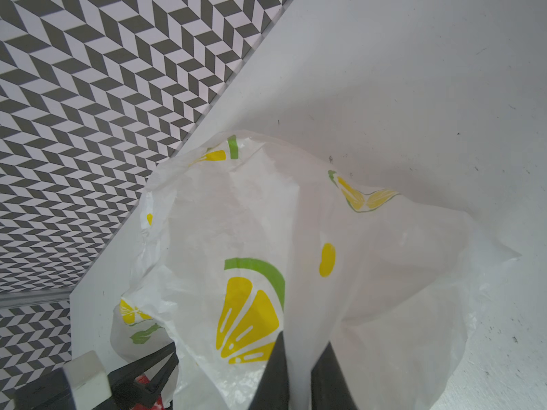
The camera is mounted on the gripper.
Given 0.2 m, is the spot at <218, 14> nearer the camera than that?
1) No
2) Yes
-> 1
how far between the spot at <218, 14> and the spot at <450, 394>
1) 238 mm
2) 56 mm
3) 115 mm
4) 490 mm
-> 4
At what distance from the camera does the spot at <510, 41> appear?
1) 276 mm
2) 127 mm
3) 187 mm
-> 3
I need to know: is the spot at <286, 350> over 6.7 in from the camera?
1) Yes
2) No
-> 2
